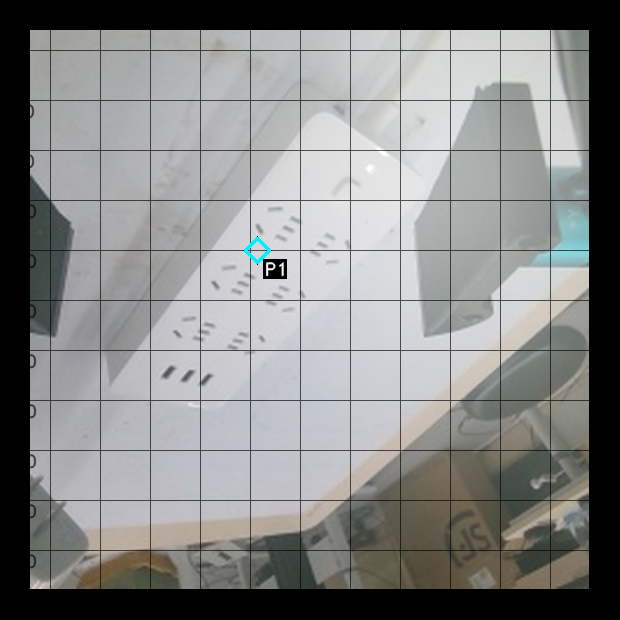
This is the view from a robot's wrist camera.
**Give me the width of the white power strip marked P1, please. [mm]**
89mm

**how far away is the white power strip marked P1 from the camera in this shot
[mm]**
270mm

